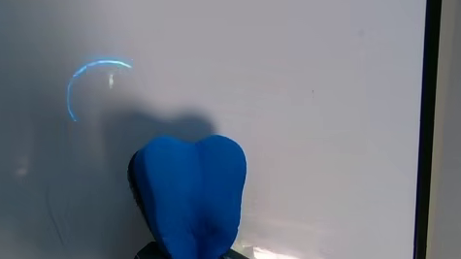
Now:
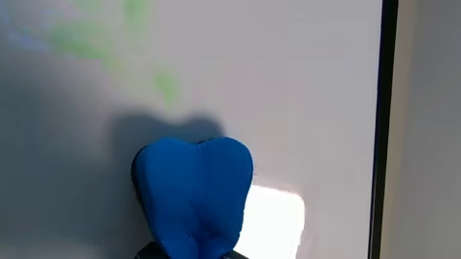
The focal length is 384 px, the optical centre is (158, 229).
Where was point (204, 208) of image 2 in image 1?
moved
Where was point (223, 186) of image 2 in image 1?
moved
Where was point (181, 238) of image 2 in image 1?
moved
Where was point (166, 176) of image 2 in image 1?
moved
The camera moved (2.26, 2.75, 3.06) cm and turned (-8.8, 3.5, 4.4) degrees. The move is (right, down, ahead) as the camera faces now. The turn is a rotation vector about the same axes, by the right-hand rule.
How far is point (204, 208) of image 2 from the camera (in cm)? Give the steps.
Same point in image 1: it moved, so can't triangulate
Depth ~ 10.9 cm
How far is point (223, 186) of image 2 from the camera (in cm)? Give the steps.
Same point in image 1: it moved, so can't triangulate
Depth ~ 11.0 cm
